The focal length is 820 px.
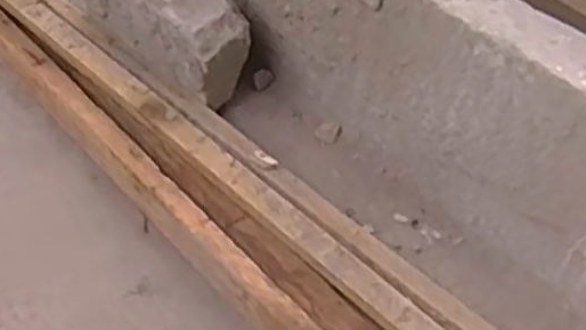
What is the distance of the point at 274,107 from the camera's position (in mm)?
1298

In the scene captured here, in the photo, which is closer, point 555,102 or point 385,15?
point 555,102

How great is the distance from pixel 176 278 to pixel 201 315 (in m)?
0.079

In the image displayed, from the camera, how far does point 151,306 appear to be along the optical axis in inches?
40.17

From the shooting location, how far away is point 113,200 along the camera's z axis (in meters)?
1.226

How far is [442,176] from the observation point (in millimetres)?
1138

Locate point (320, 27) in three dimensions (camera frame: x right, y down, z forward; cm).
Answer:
(4.0, -19.9, 119.2)

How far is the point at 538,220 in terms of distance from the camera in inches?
41.34

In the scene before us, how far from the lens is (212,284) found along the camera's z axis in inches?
42.05

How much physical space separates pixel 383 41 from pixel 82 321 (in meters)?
0.533

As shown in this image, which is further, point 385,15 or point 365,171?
point 365,171

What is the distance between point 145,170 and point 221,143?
111 mm

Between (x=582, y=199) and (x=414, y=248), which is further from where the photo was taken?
(x=414, y=248)

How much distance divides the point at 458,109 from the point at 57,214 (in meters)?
0.585

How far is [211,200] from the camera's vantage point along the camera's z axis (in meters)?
1.105

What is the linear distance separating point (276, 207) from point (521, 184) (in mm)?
303

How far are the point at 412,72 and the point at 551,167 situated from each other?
218mm

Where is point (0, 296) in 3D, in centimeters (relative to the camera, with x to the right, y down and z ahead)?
(-37.3, 16.8, 102.6)

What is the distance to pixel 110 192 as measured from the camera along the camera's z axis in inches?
49.17

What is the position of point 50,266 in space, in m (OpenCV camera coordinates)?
(-0.324, 0.136, 1.080)

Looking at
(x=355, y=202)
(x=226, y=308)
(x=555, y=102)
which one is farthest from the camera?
(x=355, y=202)

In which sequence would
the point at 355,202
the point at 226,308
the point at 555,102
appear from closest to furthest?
1. the point at 555,102
2. the point at 226,308
3. the point at 355,202

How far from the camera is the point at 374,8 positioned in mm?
1084
